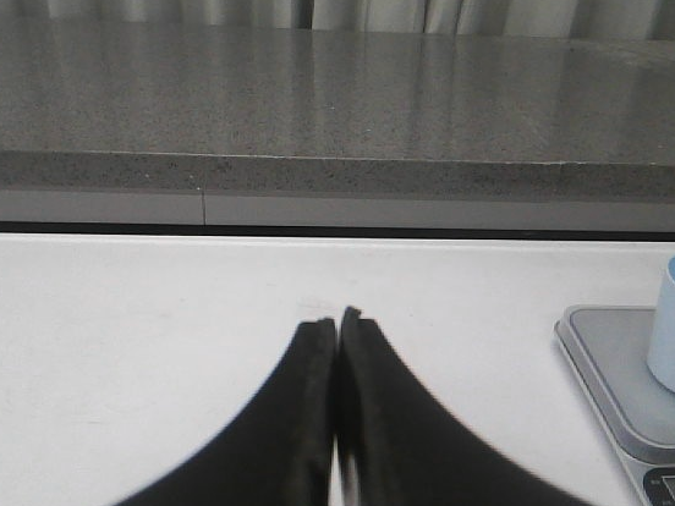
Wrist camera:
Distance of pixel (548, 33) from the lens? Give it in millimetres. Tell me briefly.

Pixel (548, 33) sits about 1144 millimetres away.

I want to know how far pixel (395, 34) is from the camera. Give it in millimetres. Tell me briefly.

Pixel (395, 34) sits about 1087 millimetres away.

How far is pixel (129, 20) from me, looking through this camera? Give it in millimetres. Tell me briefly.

Somewhere near 1094 millimetres.

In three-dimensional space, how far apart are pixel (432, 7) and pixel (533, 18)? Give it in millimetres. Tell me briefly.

Approximately 210 millimetres.

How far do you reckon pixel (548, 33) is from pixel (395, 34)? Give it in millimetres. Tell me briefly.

Around 306 millimetres.

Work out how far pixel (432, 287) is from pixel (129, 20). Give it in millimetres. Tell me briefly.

About 836 millimetres.

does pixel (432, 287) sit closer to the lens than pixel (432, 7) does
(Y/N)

Y

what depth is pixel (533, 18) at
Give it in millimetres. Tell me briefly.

It's 1144 millimetres away.

